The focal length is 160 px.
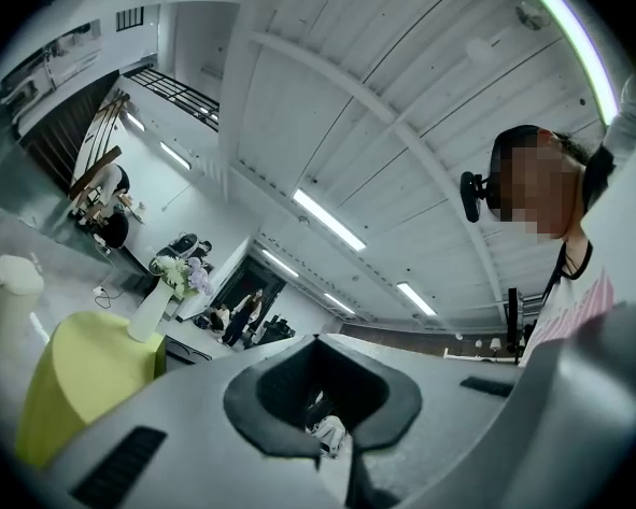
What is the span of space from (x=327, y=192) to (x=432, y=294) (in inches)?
120.30

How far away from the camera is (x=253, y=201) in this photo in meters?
3.568

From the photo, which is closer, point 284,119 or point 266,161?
point 284,119

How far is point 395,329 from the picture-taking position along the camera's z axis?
4654 millimetres

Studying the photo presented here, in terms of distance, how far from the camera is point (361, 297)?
16.162 ft

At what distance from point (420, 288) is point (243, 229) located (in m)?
4.319

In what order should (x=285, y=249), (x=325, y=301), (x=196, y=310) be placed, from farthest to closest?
(x=325, y=301) > (x=285, y=249) > (x=196, y=310)

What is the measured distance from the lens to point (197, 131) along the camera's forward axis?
8.078 feet

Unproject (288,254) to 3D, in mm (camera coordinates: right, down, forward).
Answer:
(-891, -1, 4932)

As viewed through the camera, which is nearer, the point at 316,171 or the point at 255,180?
the point at 316,171

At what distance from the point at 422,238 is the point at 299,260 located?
3.496 metres

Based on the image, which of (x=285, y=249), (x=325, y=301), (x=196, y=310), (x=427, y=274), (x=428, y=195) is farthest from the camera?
(x=325, y=301)

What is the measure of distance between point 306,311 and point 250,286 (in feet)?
7.851

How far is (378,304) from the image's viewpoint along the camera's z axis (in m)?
4.692

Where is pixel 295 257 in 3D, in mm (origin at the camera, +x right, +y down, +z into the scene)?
(-690, 99, 4927)

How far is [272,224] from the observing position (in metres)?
3.968

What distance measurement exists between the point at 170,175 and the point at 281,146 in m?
3.390

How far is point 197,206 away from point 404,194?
4.265m

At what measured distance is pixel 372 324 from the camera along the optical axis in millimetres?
5504

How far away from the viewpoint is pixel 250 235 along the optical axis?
394.3cm

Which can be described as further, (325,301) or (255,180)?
(325,301)

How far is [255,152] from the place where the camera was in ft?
7.762

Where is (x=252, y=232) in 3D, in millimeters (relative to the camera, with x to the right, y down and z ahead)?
(-1727, -573, 4082)
